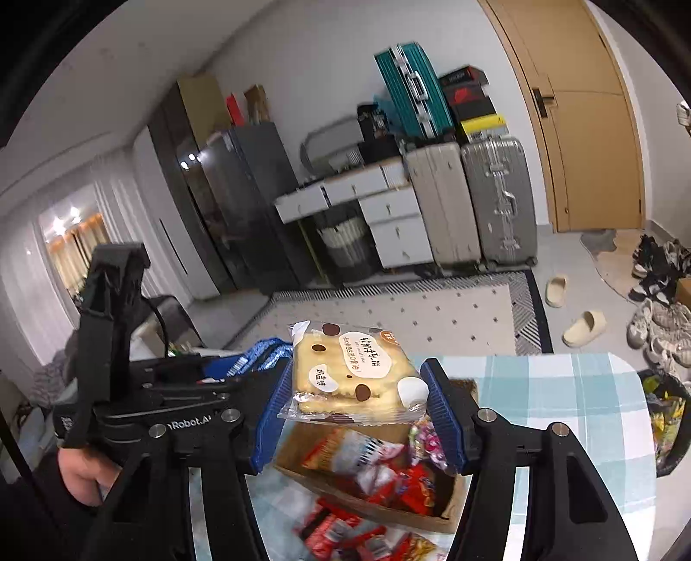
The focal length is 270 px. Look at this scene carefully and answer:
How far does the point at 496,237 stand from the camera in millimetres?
1659

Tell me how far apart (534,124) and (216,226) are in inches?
129.54

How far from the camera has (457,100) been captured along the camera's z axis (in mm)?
1359

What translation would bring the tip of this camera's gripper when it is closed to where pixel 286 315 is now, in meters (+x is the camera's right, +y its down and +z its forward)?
(-0.609, 0.100, 2.092)

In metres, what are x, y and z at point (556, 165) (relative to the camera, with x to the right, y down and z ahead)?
(1.681, -1.130, 1.559)

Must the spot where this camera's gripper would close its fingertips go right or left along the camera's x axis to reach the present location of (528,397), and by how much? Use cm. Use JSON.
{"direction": "right", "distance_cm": 28.0}

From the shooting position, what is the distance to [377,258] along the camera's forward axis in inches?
90.15

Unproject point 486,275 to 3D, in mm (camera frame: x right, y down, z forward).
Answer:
(928, -167, 1741)

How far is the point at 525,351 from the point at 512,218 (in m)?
0.954

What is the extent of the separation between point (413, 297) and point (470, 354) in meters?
0.698

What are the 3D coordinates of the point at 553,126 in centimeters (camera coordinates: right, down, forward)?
(162.0, -143.5, 138.1)

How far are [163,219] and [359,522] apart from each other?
3.936m

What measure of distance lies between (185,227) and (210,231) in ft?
1.734

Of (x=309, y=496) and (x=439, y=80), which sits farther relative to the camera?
(x=439, y=80)

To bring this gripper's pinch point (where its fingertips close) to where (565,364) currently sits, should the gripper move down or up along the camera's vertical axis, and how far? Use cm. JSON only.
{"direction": "down", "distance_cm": 8.1}

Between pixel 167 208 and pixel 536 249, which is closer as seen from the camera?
pixel 536 249

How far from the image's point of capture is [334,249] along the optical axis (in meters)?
2.188

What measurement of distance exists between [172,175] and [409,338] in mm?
3168

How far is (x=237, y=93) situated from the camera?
1.987 metres

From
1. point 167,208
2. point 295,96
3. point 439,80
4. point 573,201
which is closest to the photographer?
point 439,80

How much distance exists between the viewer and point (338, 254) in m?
2.200

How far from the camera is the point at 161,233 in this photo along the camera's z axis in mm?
2915

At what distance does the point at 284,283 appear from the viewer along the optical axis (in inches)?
99.82

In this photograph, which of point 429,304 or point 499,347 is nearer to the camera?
point 499,347

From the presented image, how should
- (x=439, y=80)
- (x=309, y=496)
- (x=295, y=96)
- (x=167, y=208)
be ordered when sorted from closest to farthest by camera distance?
(x=309, y=496) → (x=439, y=80) → (x=295, y=96) → (x=167, y=208)

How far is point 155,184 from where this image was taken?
8.249ft

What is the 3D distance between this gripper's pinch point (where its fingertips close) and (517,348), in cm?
128.6
